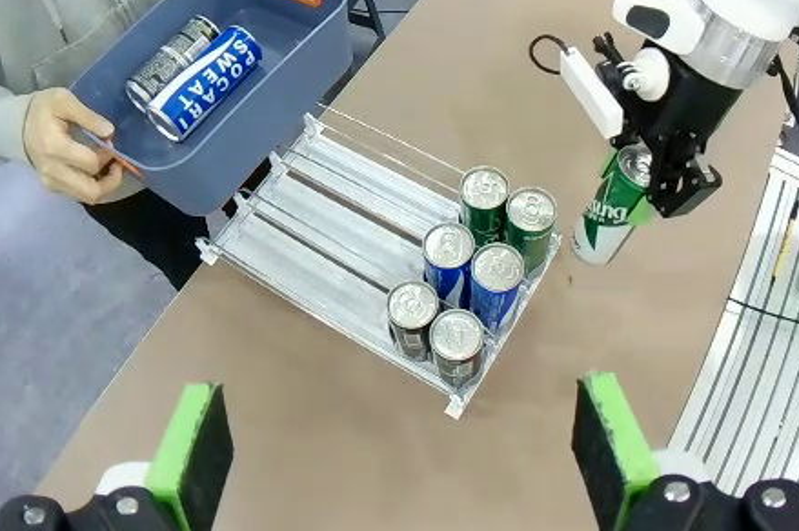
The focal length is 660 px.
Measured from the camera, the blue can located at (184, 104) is 25.5 inches away.
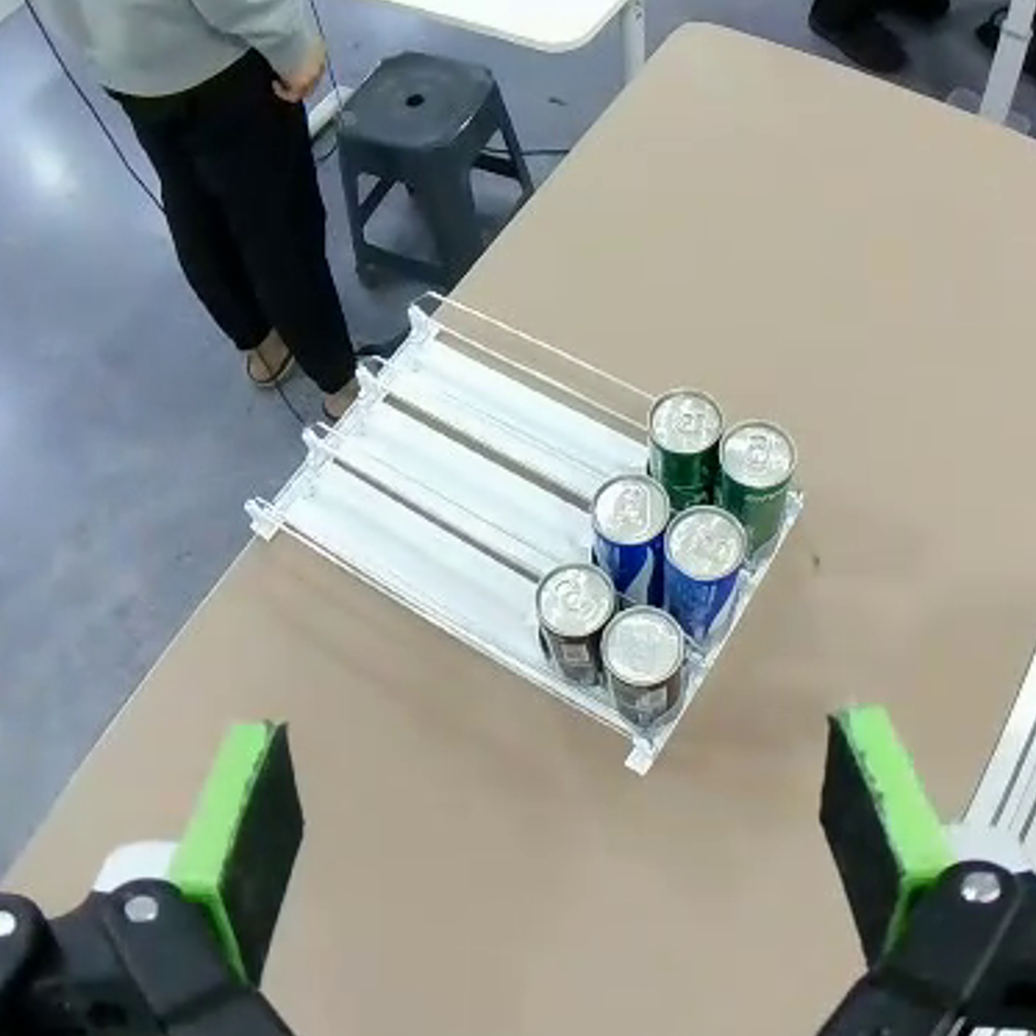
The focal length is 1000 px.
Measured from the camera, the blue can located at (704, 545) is 24.5 inches away.
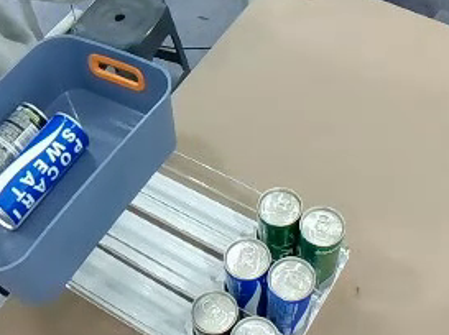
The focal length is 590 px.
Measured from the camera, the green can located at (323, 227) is 25.7 inches away.
